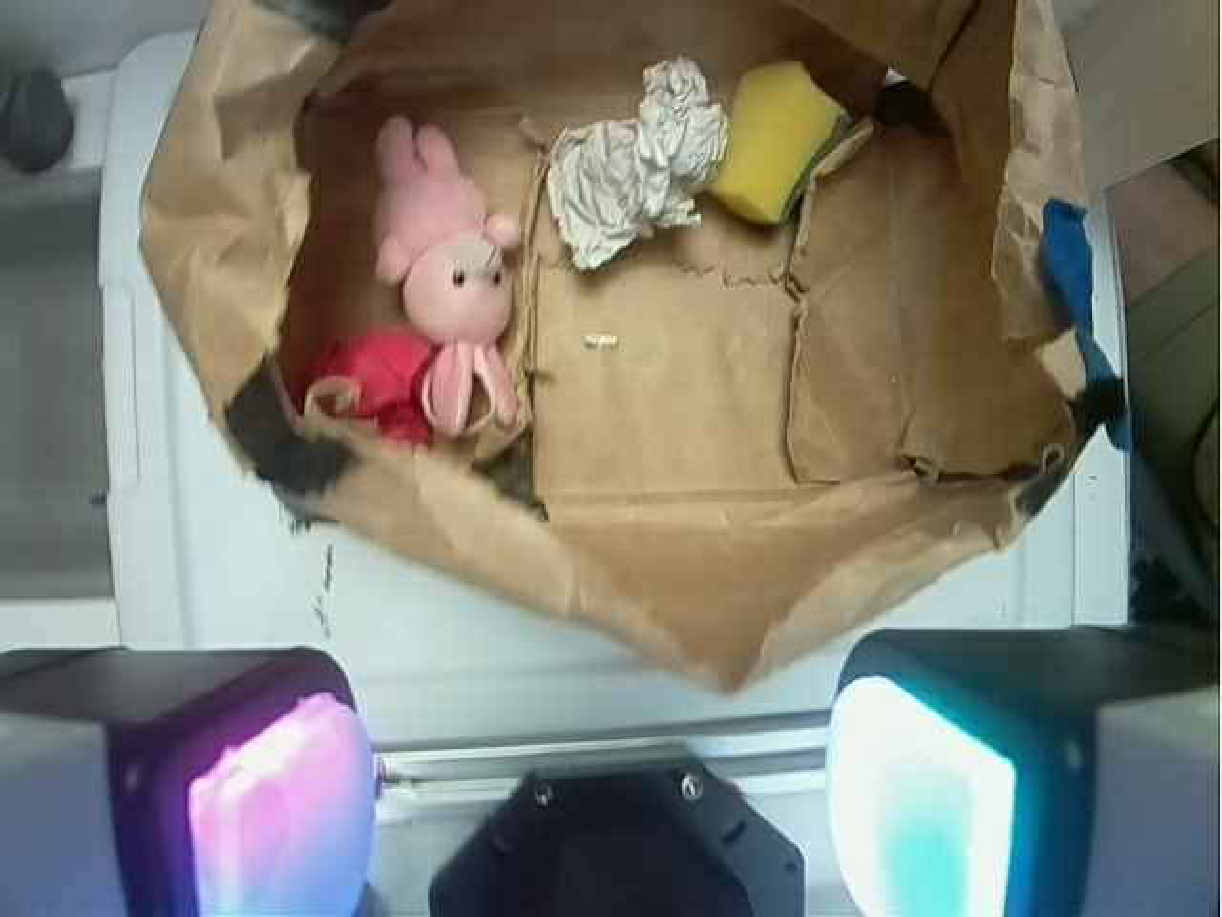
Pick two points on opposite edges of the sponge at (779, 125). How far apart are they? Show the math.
Physical span ≈ 5.3 cm
Endpoints: (725, 205), (811, 79)
Span in the image = √((811 - 725)² + (205 - 79)²) = 153 px
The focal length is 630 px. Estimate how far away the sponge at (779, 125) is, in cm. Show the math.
Depth = focal length × physical span / span in the image = 630 × 5.3 / 153 = 21.8 cm
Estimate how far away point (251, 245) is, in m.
0.146
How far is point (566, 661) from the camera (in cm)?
25.6
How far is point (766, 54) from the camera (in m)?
0.244
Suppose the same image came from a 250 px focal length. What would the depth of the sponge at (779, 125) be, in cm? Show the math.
Depth = focal length × physical span / span in the image = 250 × 5.3 / 153 = 8.7 cm
